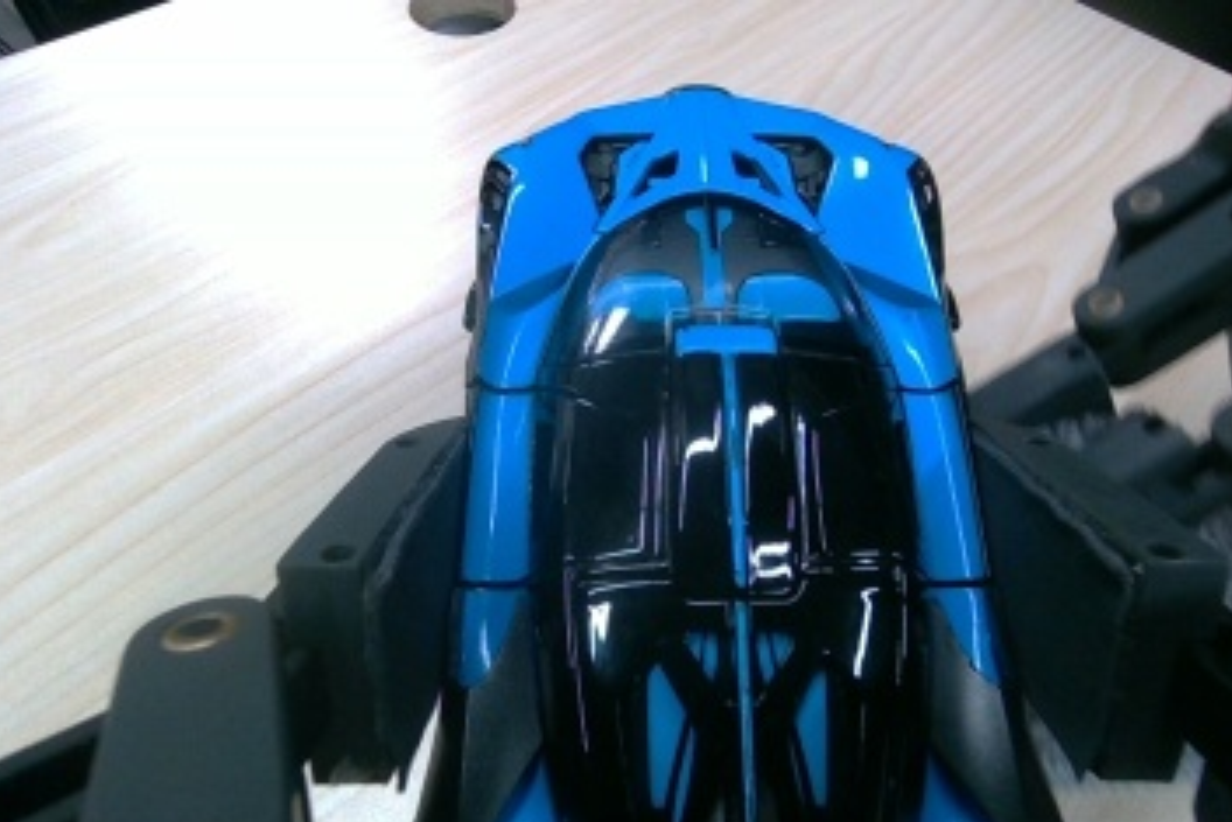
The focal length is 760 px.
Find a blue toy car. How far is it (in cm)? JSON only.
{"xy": [726, 666], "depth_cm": 7.4}
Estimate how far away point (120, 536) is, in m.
0.207
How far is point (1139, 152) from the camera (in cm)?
32.6
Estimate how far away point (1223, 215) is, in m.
0.119
